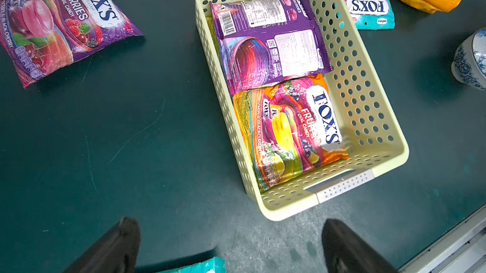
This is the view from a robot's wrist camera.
Compared with the fingertips, the pale yellow-green basket near column 370, row 128 sits off to the side by 0.20 m right.
The horizontal offset in the image from the tool tip to the purple packet near column 57, row 22 is 0.22 m left.
In the wrist camera image, the vertical offset of the purple packet near column 57, row 22 from the gripper's pointing line is 0.06 m up.
The axial distance from the jaws to the pale yellow-green basket near column 370, row 128 is 0.20 m.
